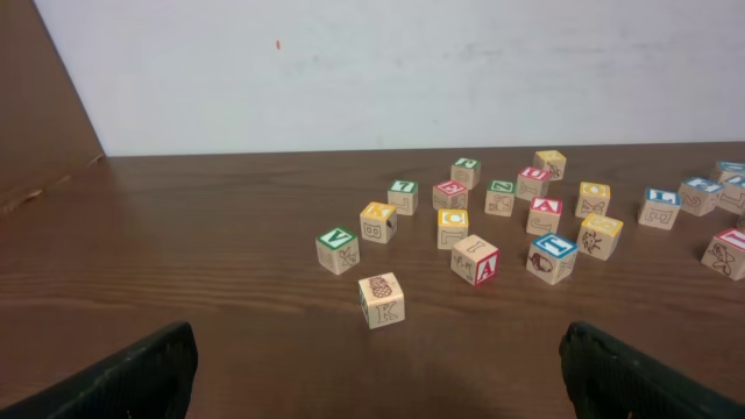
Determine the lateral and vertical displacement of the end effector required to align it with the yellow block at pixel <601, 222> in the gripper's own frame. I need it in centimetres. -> 21.7 to the right, then 9.8 down
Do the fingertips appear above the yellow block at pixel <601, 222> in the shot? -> no
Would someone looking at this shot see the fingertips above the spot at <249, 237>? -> no
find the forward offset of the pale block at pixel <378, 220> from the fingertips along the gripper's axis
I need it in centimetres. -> 27.3
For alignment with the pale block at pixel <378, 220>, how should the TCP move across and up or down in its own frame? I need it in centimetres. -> 0.4 to the right, then 10.8 down
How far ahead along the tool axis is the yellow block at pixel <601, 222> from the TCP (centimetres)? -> 24.9
